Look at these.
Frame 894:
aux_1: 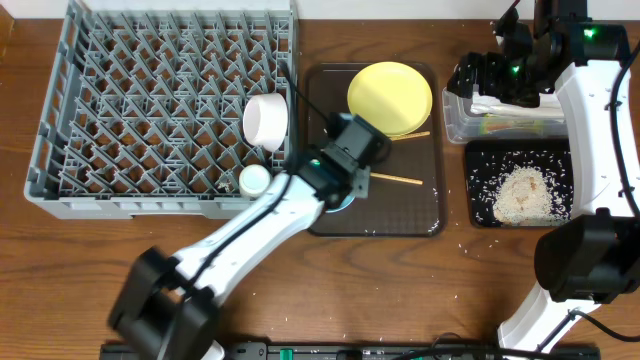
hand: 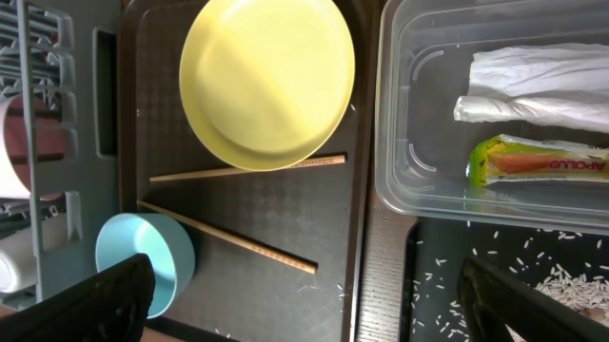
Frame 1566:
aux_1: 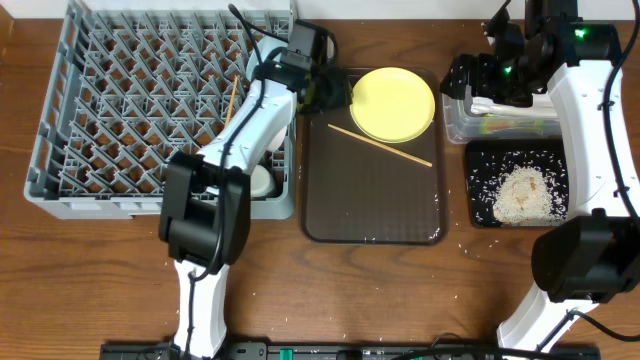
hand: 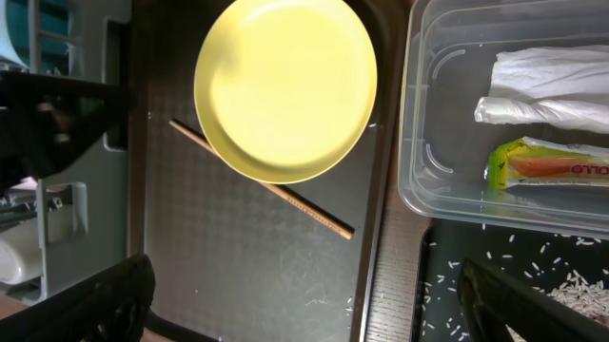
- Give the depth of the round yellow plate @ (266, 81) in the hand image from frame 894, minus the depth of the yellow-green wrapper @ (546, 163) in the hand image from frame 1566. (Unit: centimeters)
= 9.2
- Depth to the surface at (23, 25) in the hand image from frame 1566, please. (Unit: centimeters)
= 28.9
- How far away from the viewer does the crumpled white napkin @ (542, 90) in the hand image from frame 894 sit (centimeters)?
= 22.4
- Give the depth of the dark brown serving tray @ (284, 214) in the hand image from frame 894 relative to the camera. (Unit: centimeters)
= 32.1
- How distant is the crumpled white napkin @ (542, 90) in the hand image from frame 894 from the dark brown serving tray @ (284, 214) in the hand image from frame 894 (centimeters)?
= 24.1
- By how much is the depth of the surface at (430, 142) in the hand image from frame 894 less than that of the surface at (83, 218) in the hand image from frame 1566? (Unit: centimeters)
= 7.9
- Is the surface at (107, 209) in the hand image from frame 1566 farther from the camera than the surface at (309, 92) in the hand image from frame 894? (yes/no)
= Yes
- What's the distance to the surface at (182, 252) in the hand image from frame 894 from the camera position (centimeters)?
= 33.7
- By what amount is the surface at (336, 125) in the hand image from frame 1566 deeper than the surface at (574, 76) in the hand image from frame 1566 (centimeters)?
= 7.7
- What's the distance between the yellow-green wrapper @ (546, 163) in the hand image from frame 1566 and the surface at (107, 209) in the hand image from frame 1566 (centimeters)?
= 43.7
